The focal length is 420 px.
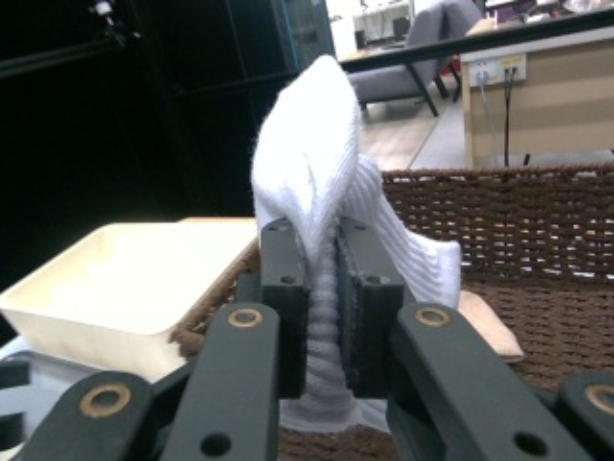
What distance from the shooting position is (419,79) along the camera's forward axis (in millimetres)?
3195

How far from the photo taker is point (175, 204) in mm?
1673

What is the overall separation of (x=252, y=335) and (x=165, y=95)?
5.321 ft

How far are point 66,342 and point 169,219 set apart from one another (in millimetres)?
1263

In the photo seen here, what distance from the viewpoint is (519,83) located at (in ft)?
4.677

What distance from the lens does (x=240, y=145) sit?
159.0cm

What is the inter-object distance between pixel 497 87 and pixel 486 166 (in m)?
0.285

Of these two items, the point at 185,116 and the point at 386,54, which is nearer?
the point at 386,54

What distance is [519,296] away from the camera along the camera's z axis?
40.0 centimetres

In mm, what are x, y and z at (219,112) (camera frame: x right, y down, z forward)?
(-330, -444, 1549)

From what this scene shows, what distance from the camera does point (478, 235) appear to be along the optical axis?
42.4 cm

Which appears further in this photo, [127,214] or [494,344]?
[127,214]

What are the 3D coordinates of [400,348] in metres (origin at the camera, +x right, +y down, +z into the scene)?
(0.016, 0.020, 0.072)

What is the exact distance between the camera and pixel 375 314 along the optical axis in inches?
3.08

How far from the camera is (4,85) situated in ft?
3.592

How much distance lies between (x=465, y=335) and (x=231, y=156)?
5.339 ft

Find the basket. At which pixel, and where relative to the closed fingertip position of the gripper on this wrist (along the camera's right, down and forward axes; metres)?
(566,221), offset (0.227, -0.014, 0.268)

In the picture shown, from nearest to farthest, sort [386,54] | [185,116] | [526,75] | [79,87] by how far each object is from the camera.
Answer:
[386,54]
[79,87]
[526,75]
[185,116]
